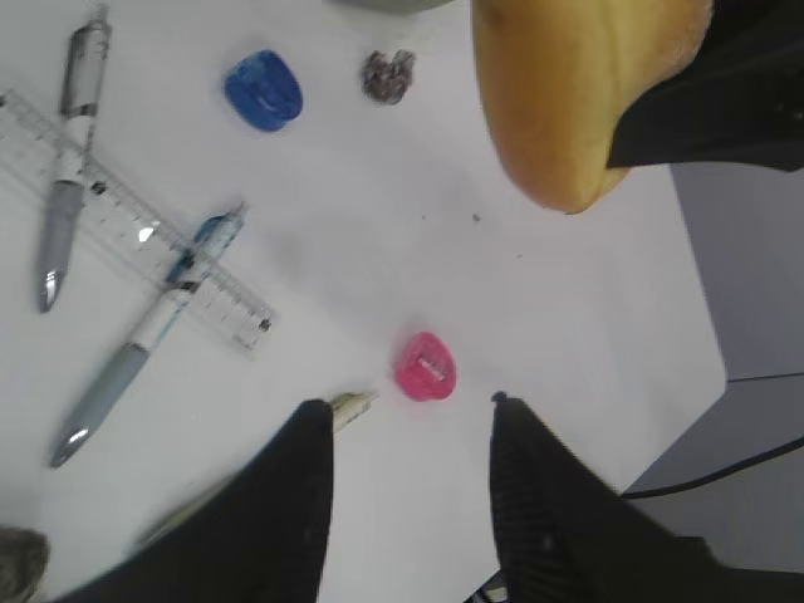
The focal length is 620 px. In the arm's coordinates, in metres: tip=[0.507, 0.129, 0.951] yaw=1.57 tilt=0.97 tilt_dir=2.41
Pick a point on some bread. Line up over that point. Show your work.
Bread: at (565, 65)
Going straight down, the gripper lands at: (80, 452)
Offset right in the picture ≈ 0.043 m
Offset up in the picture ≈ 0.099 m
Picture right, in the arm's axes = (cos(yaw), sin(yaw)) = (cos(1.57), sin(1.57)) = (0.001, 1.000)
Picture up, in the arm's axes = (-sin(yaw), cos(yaw)) = (-1.000, 0.001)
Move = offset right · picture right + offset up · picture up = 0.043 · (0.001, 1.000) + 0.099 · (-1.000, 0.001) = (-0.099, 0.043) m
Target = tip + move = (0.507, 0.129) + (-0.099, 0.043) = (0.408, 0.172) m
Length of the move = √((-0.099)² + 0.043²) = 0.108 m
Lined up to begin with (within 0.02 m)? 0.108 ≥ 0.02, so no
